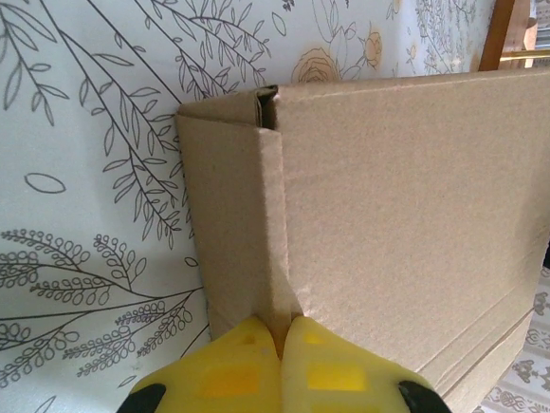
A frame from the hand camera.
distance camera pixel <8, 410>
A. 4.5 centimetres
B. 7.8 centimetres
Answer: B.
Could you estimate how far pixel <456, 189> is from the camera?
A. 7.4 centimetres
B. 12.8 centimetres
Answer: B.
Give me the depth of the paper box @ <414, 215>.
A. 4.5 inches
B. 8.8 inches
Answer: A.
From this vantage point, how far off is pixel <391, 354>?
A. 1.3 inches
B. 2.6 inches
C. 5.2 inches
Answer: C.
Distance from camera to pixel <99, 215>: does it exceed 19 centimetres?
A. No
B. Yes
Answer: A.
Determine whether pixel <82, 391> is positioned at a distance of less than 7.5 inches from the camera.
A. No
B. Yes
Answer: B.
